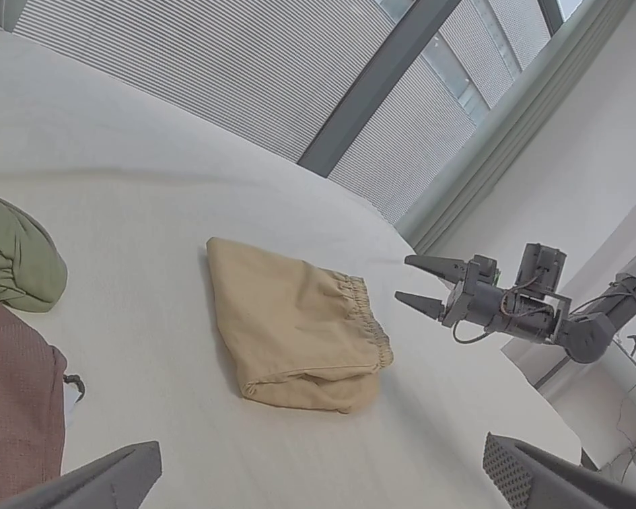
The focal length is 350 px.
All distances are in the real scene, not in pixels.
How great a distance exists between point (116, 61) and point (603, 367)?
3.200 meters

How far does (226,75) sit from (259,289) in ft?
3.529

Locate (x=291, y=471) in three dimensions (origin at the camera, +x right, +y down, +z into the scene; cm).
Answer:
(-2.5, 20.5, 29.5)

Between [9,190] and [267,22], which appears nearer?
[9,190]

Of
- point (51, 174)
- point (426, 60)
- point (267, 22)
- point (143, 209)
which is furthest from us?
point (426, 60)

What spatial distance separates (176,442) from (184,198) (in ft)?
1.394

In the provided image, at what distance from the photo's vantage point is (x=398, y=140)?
171.0cm

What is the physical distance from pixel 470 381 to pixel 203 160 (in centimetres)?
80.0

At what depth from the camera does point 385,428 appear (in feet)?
1.405

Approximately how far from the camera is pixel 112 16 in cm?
87.8

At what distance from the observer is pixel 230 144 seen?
105.2 centimetres

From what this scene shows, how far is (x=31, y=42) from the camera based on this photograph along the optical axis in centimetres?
70.1

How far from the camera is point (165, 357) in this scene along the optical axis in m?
0.311

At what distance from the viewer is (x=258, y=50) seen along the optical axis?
120.7 centimetres

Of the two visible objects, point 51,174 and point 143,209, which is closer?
point 51,174

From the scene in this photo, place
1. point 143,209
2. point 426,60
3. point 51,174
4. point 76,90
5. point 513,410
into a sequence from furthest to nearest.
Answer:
point 426,60 → point 513,410 → point 76,90 → point 143,209 → point 51,174

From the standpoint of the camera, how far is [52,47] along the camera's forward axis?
2.703ft

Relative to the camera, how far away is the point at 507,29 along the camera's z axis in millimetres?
1556

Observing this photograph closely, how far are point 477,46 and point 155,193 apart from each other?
69.31 inches

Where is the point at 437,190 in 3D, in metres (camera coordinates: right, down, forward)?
(0.686, -0.374, 1.947)

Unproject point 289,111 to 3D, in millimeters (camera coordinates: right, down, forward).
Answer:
(-124, -619, 1452)

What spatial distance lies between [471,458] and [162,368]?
48.9 centimetres

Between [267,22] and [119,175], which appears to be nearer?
[119,175]
